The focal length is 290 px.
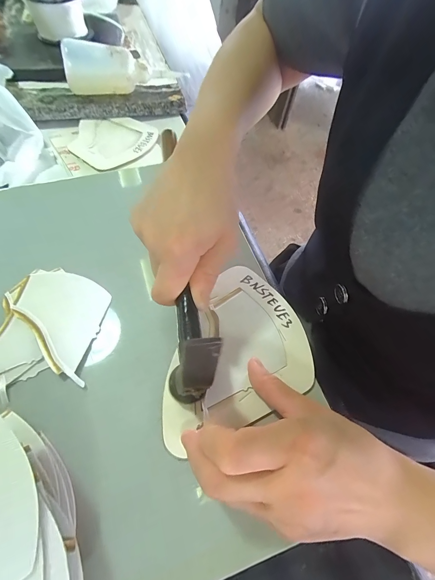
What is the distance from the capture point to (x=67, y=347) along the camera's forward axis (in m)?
0.24

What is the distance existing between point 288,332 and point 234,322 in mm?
49

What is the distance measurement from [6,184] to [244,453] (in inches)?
16.05

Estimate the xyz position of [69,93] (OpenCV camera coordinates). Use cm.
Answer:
(-23.7, -31.4, 45.9)

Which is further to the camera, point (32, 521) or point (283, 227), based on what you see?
point (283, 227)

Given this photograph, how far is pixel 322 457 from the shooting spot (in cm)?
15.4

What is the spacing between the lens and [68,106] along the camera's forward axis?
0.43m

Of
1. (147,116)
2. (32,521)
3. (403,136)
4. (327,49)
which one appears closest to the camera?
(32,521)

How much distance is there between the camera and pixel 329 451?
6.17 inches

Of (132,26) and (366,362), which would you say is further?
(132,26)

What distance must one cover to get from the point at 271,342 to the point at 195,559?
15.5cm

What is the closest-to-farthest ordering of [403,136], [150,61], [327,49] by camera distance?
[403,136] < [327,49] < [150,61]

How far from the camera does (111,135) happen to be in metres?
0.43

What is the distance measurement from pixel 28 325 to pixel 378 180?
28.8 centimetres

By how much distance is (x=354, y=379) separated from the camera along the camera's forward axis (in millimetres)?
284

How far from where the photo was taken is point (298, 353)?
0.812 feet

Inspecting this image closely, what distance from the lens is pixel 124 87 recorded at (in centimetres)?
44.8

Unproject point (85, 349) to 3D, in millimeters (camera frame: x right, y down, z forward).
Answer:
(-110, 49, 240)

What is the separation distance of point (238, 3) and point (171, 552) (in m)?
2.86

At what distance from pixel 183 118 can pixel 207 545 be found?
0.56 m

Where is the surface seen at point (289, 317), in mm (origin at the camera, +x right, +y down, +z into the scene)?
(66, 25, 265)

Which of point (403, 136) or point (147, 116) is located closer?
point (403, 136)

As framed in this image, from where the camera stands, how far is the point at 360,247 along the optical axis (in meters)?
0.20
